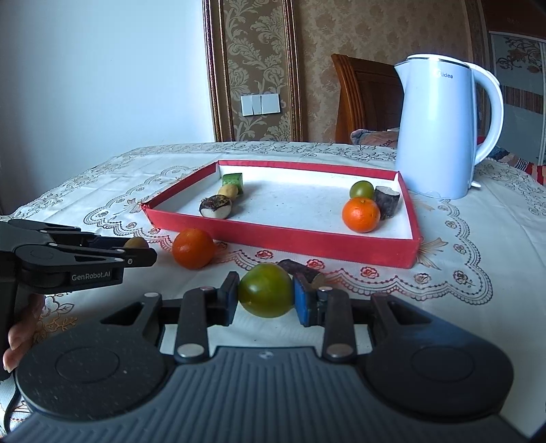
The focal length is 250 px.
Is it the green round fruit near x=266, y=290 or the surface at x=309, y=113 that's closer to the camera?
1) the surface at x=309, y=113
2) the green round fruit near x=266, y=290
2)
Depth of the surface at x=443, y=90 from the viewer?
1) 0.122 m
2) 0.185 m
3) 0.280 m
3)
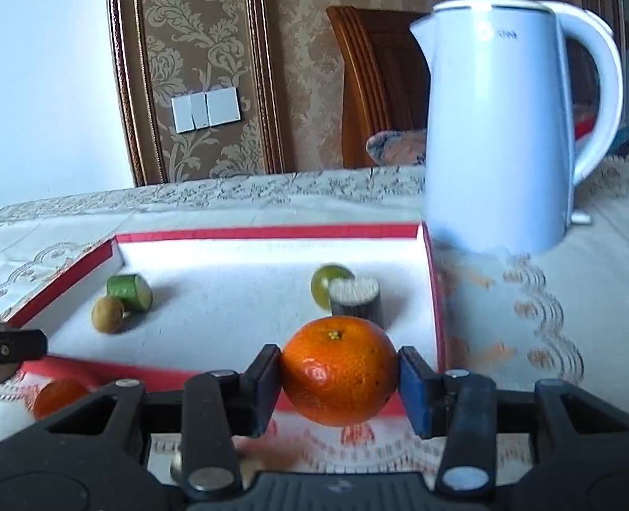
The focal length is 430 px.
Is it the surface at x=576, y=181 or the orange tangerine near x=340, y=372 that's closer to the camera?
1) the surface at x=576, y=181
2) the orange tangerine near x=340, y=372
2)
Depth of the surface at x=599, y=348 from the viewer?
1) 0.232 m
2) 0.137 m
1)
